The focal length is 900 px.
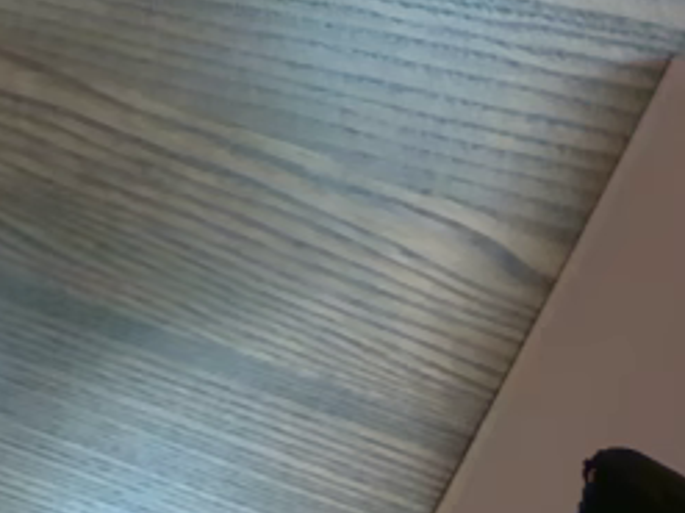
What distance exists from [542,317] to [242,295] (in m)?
0.099

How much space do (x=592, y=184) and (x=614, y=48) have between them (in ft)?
0.144

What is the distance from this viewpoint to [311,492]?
32.9 cm

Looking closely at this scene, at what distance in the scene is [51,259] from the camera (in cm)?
29.0

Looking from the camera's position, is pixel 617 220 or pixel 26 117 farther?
pixel 617 220

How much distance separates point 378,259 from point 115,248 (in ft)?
0.286

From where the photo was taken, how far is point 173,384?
0.309 metres

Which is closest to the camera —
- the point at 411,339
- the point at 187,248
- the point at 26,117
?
the point at 26,117

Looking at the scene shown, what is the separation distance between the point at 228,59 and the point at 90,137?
51 millimetres

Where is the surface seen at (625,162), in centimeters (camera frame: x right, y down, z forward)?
(8.7, -3.1, 30.9)

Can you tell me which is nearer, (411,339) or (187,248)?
(187,248)

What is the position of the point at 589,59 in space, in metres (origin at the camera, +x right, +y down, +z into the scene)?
(0.076, -0.063, 0.302)

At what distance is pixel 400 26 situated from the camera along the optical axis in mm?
289

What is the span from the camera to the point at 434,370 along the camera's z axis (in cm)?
32.3

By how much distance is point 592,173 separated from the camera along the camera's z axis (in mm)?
312

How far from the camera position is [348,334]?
315mm

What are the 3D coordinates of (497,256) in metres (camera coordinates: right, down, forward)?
(0.049, -0.001, 0.315)

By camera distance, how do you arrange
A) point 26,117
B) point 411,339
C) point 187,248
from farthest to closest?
point 411,339 > point 187,248 > point 26,117

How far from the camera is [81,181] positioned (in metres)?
0.285

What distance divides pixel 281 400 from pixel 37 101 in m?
0.131

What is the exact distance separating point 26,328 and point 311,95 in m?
0.123

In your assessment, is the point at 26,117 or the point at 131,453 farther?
the point at 131,453

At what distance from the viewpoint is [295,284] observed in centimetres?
30.7
